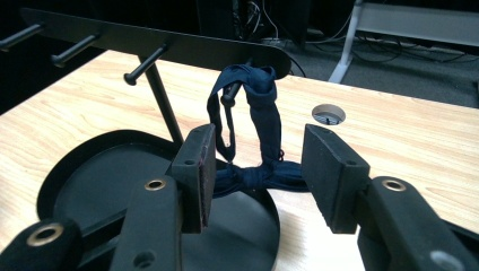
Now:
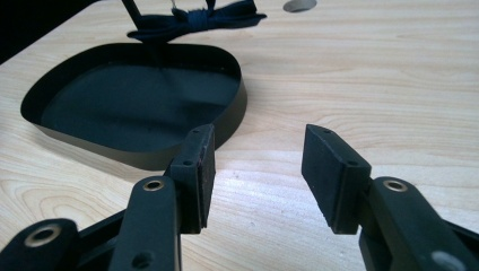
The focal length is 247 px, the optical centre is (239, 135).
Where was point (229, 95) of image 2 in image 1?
[261, 229]
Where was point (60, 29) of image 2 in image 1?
[77, 75]
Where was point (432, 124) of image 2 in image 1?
out of view
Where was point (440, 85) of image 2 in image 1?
out of view
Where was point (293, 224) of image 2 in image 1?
out of view
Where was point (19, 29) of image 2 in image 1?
[26, 42]
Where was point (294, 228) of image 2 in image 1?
out of view
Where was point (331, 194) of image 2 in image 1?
on the gripper
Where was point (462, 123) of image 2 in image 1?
out of view
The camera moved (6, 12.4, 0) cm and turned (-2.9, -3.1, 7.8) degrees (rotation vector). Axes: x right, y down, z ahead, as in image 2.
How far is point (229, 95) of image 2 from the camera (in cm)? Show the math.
Same point in image 1: (261, 229)
Lens distortion: small
With the camera's turn undone = (261, 229) rotated by (2.9, 3.1, -7.8) degrees = (286, 211)
Parallax in y = 211 - 95 = 116 px
Pixels from centre = 211 - 135 = 76 px
Depth = (focal length * move down - pixels from centre * move ahead) / parallax = (247 * 12.4 - 76 * 0) / 116 = (3062.8 - 0) / 116 = 3062.8 / 116 = 26.4 cm
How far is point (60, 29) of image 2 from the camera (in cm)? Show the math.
Same point in image 1: (77, 75)
Lens distortion: small
With the camera's turn undone = (77, 75) rotated by (2.9, 3.1, -7.8) degrees = (87, 85)
Parallax in y = 85 - 29 = 56 px
Pixels from centre = 85 - 135 = -50 px
Depth = (focal length * move down - pixels from centre * move ahead) / parallax = (247 * 12.4 - (-50) * 0) / 56 = (3062.8 - 0) / 56 = 3062.8 / 56 = 54.7 cm
